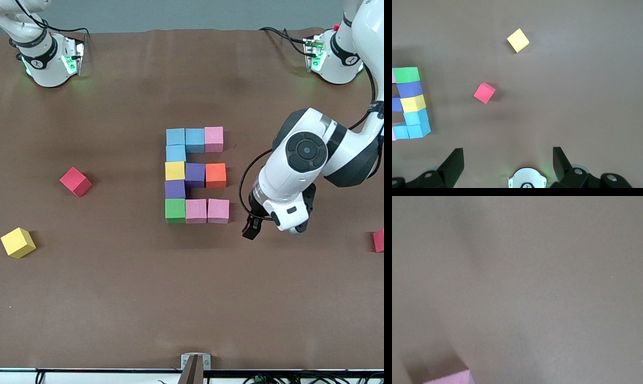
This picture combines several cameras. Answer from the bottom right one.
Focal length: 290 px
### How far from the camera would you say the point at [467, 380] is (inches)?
12.1in

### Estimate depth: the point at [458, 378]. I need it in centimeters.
31.7cm

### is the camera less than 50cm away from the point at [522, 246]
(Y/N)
Y

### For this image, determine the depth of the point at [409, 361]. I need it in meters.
0.322m

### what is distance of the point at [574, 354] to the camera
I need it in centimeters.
34.5cm

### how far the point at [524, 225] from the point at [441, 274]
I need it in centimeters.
10.2cm

